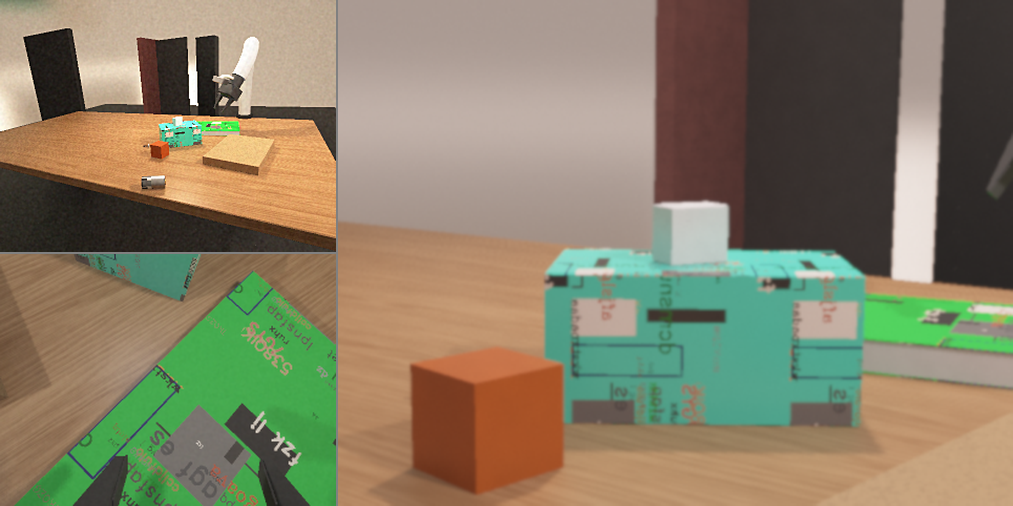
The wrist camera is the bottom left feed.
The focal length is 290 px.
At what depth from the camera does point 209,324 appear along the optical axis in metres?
0.217

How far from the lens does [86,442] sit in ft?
0.639

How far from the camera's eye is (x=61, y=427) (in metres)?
0.216

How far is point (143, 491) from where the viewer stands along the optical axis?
19.3cm

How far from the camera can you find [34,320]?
227mm

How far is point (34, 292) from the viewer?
23.1cm

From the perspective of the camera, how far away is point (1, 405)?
0.706ft
